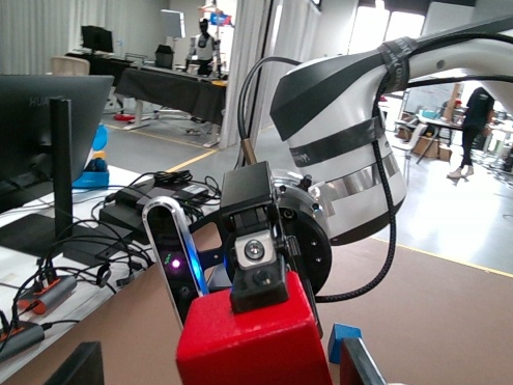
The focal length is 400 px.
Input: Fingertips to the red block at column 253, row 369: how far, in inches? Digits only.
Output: 1.1
